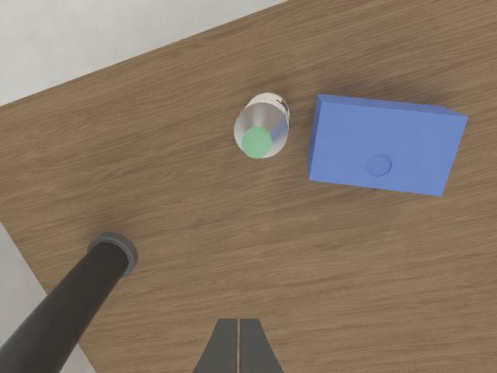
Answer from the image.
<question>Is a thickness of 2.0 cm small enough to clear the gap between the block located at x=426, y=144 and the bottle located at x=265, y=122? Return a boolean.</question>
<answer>True</answer>
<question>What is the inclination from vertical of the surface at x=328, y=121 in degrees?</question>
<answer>90°</answer>
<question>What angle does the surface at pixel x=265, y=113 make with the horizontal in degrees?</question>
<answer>62°</answer>
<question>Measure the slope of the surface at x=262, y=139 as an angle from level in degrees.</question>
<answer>0°</answer>
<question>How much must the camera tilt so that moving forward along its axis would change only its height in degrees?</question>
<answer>24°</answer>
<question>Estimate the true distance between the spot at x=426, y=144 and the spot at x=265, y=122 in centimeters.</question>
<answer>20.3 cm</answer>
